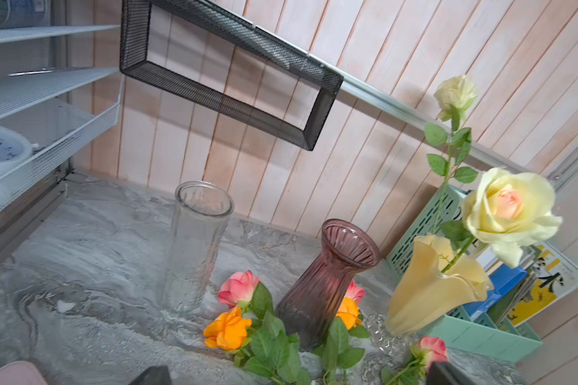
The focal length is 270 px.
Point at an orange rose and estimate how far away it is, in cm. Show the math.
Pixel: (225, 333)
Edge pixels: (216, 319), (241, 345)
Size in the image = sqrt((241 - 216)**2 + (345 - 319)**2) = 36 px
Physical size ~ 5.3 cm
Distance from the camera = focal length * physical size / size in the image = 270 * 5.3 / 36 = 39.8 cm
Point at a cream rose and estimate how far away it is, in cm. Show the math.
Pixel: (506, 210)
Edge pixels: (483, 242), (542, 177)
Size in the image = sqrt((542 - 483)**2 + (242 - 177)**2) = 88 px
Physical size ~ 8.2 cm
Distance from the camera = focal length * physical size / size in the image = 270 * 8.2 / 88 = 25.2 cm
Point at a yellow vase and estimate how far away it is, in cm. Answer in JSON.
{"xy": [431, 291], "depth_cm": 45.9}
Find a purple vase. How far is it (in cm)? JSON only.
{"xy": [306, 310], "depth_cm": 43.5}
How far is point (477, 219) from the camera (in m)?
0.278
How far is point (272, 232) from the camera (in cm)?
70.1
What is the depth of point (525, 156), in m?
0.741
